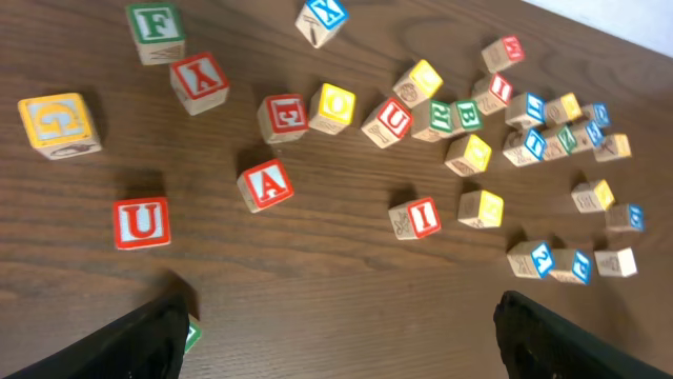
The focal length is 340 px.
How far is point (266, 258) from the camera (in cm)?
26.9
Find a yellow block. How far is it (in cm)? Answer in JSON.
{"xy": [338, 99], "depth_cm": 28.4}
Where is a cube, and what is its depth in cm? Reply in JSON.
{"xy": [141, 214], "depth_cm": 21.2}
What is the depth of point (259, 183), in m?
0.25
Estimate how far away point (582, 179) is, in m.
0.46
